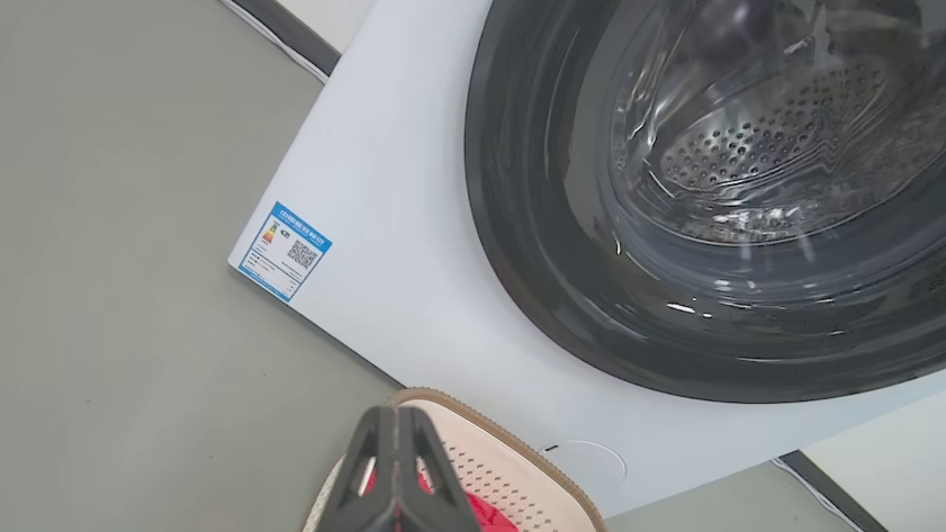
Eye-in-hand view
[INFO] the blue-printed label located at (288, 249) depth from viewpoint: 602 millimeters
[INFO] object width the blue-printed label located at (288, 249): 70 millimeters
